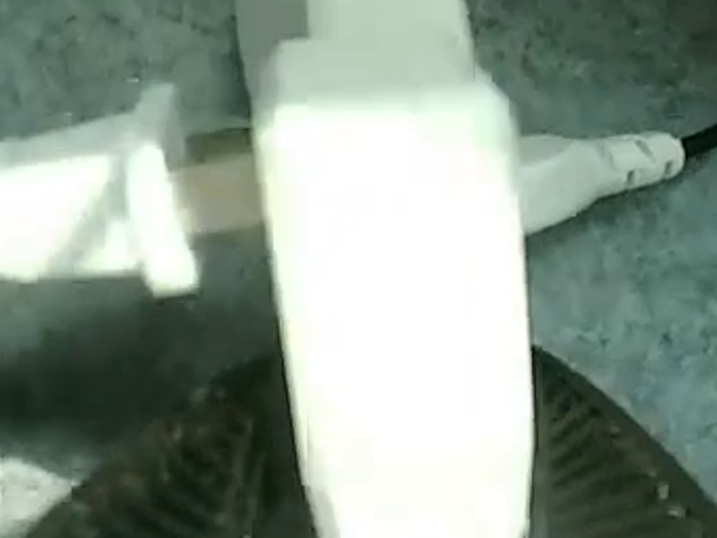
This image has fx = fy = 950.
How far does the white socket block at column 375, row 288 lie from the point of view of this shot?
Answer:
9.2 cm
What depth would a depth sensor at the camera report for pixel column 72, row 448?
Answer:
13.5 cm
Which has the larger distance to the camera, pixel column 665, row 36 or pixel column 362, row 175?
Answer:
pixel column 665, row 36
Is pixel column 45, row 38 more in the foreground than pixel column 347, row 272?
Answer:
no
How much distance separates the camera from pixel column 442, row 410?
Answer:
9.0 cm
